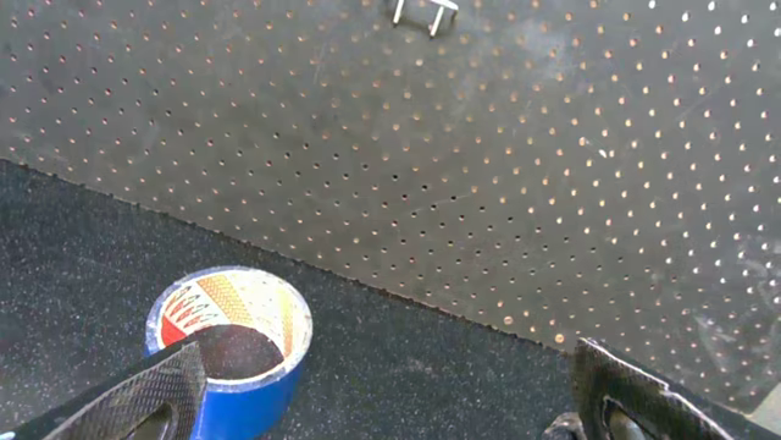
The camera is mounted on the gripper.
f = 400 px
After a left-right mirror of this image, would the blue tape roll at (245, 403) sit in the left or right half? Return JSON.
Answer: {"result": "right"}
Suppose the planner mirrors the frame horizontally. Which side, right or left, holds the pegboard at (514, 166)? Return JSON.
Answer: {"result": "left"}
